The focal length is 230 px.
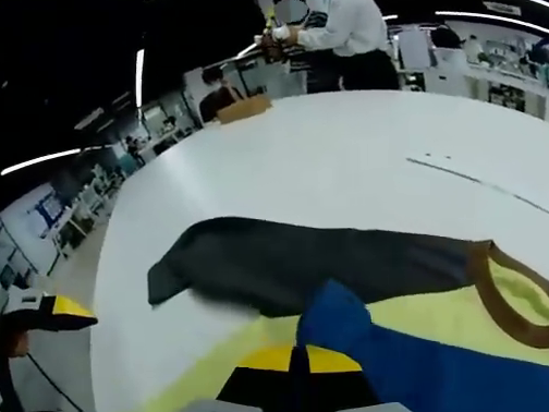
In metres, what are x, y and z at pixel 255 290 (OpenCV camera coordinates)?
(-0.018, 0.074, 0.193)

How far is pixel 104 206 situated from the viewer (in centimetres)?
380.8

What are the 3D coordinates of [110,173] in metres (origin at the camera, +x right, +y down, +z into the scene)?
(-3.725, -0.868, 4.267)

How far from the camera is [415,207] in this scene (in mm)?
223

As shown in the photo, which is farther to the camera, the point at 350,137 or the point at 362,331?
the point at 350,137

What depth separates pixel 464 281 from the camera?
129 millimetres

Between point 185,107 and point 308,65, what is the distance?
4.633 metres

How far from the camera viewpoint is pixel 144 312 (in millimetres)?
241

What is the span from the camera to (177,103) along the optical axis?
4733 mm

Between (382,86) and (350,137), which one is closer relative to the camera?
(350,137)

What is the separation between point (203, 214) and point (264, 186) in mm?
116

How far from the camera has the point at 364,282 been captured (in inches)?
6.70

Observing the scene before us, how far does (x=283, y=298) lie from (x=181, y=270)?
0.149 metres

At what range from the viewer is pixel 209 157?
2.344ft

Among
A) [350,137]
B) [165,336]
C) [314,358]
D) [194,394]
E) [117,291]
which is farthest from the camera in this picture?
[350,137]

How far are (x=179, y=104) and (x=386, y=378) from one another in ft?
19.078

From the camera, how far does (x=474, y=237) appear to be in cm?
16.0

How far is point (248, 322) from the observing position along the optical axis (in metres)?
0.184

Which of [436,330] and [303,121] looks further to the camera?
[303,121]

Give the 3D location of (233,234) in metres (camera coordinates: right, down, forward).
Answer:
(-0.051, 0.035, 0.281)

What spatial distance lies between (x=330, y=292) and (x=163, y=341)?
184 mm

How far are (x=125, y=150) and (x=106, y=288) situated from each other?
541.7 cm

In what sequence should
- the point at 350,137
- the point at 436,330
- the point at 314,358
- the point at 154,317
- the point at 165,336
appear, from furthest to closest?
the point at 350,137
the point at 154,317
the point at 165,336
the point at 436,330
the point at 314,358
